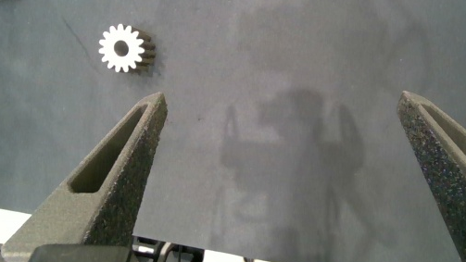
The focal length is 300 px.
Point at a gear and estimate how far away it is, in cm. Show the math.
Location: (127, 49)
Opposite edges: (127, 26), (127, 71)
Apparent size = 71 - 26 = 45 px
True size ≈ 3.9 cm
Distance = focal length · true size / apparent size = 300 · 3.9 / 45 = 26.0 cm
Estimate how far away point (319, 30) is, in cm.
26.7
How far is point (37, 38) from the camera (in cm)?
29.6
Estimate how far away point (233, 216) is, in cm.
29.1
